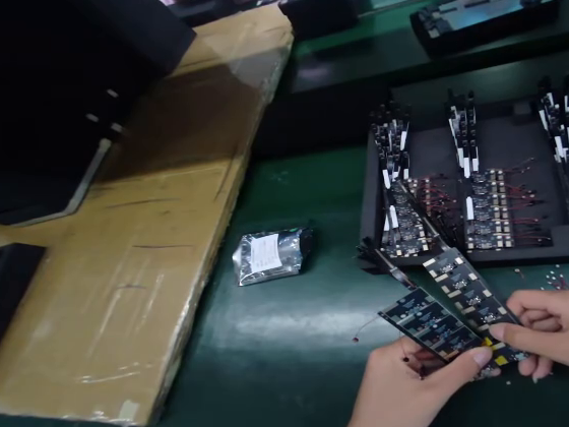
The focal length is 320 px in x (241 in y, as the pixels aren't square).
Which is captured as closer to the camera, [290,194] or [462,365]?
[462,365]

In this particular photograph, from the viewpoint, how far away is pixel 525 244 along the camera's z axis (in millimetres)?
263

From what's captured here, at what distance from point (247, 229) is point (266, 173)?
0.143 m

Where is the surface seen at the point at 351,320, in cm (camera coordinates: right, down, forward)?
(7.3, 16.3, 35.8)

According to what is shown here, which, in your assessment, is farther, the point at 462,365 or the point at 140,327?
the point at 140,327

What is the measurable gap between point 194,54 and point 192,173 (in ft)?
1.876

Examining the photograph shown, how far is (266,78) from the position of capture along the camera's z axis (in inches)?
29.24

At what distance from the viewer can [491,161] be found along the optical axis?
33.3 cm

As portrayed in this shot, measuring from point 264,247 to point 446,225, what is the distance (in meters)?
0.247

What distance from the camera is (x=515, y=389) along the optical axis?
0.223 m

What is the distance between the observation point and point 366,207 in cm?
38.4

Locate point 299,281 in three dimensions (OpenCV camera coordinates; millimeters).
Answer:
(20, 117, 429)

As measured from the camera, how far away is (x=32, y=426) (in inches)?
21.90

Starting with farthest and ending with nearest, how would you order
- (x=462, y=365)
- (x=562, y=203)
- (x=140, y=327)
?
(x=140, y=327) > (x=562, y=203) > (x=462, y=365)

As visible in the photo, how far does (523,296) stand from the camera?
206mm

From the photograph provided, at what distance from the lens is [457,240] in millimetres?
300

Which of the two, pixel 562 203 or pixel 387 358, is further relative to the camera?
pixel 562 203

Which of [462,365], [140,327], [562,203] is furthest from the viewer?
[140,327]

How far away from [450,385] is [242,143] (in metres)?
0.576

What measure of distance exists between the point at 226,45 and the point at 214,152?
503 millimetres

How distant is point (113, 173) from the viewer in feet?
2.678

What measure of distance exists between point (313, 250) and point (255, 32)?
811mm

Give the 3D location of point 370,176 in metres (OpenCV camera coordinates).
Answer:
(0.107, -0.063, 0.405)
